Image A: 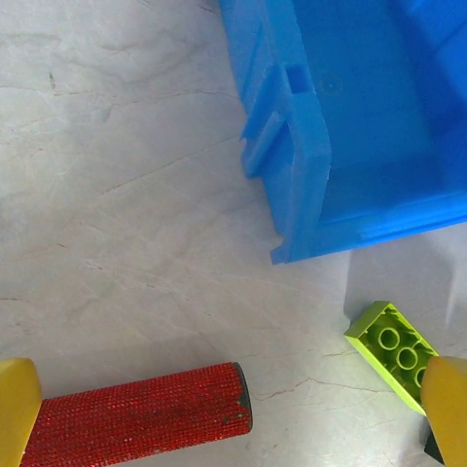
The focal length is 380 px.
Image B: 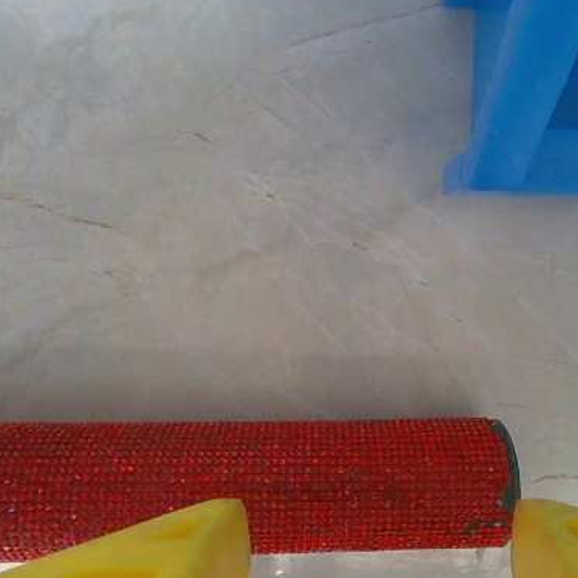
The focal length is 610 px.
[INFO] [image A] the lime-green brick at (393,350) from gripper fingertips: 17.2 cm.
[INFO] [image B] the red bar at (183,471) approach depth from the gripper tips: 6.2 cm.
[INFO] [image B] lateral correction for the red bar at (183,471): Left: 5.3 cm.
